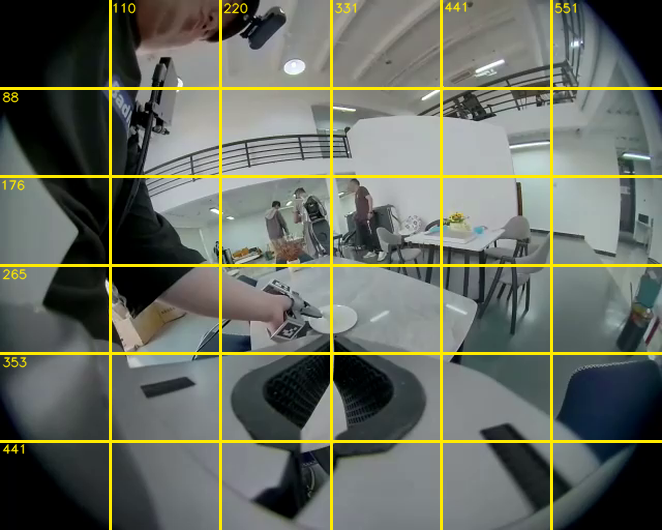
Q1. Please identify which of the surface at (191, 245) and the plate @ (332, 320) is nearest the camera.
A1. The plate @ (332, 320)

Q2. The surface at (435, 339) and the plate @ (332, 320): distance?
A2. Around 30.4 cm

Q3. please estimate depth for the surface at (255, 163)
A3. Around 343.7 cm

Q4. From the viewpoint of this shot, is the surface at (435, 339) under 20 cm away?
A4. No

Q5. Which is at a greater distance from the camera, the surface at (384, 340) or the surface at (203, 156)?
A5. The surface at (203, 156)

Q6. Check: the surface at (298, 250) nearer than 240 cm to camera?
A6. Yes

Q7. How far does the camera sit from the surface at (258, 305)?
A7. Around 28.8 cm

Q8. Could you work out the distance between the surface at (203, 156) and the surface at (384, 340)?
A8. Around 502.4 cm

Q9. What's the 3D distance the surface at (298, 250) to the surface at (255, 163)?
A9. Around 386.2 cm

